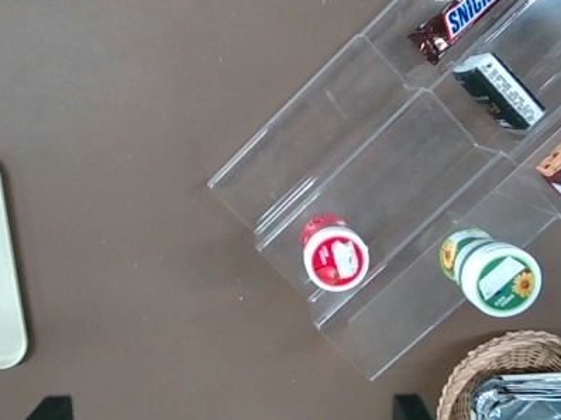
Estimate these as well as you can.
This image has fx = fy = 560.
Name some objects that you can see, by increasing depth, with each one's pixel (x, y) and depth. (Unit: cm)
- green white container: [501, 279], 38.3 cm
- red white container: [336, 258], 42.9 cm
- small black box: [485, 76], 45.7 cm

